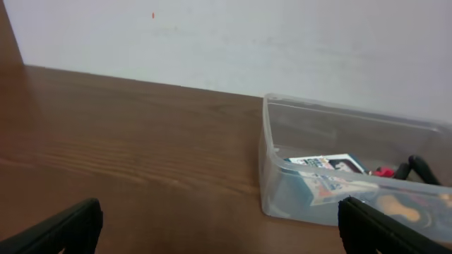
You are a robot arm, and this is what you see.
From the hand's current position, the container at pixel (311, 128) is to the right.
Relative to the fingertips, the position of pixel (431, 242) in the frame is lower.
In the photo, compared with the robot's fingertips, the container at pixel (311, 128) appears higher.
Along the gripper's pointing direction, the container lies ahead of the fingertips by 11.8 inches.
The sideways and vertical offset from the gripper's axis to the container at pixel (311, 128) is 6.0 inches right and 4.4 inches down.
